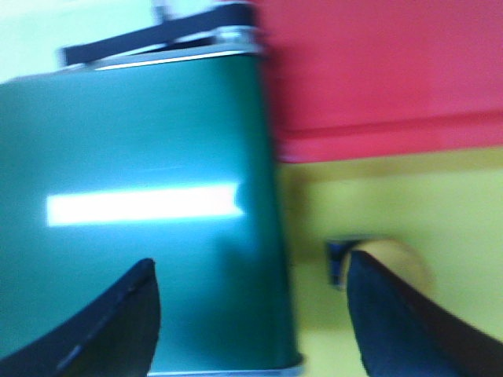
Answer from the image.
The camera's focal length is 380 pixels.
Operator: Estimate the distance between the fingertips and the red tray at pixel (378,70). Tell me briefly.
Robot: 18.9 cm in a straight line.
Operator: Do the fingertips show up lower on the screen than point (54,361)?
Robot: No.
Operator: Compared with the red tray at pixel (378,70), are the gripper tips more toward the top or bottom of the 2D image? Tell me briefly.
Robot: The gripper tips are closer to the bottom edge than the red tray at pixel (378,70).
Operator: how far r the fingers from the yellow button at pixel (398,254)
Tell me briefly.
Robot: My estimate: 8.3 cm.
